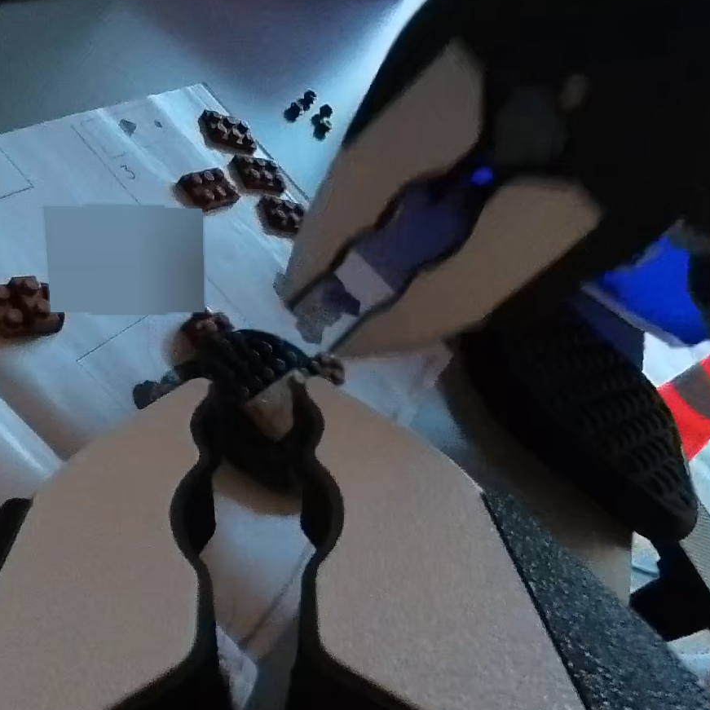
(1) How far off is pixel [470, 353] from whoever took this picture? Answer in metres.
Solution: 0.35 metres
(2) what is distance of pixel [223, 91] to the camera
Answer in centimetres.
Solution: 33 centimetres
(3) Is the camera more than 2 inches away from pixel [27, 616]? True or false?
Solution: true
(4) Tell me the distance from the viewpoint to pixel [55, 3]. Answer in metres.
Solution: 0.27 metres
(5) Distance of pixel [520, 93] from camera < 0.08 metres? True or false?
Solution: false
